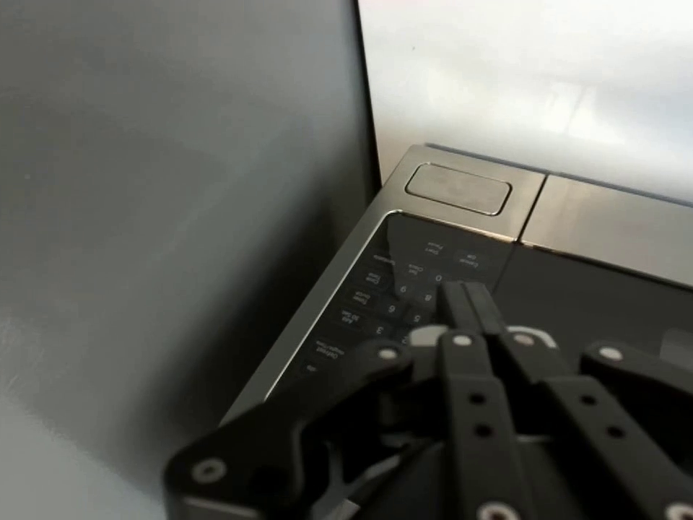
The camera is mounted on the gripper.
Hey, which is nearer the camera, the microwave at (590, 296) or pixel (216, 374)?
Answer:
The microwave at (590, 296).
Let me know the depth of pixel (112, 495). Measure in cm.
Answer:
33.3cm.
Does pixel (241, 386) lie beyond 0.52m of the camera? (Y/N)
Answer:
N.
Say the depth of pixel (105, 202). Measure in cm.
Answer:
25.2cm.
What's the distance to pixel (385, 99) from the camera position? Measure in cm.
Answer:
38.2cm.
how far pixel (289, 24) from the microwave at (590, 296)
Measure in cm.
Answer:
23.1cm.
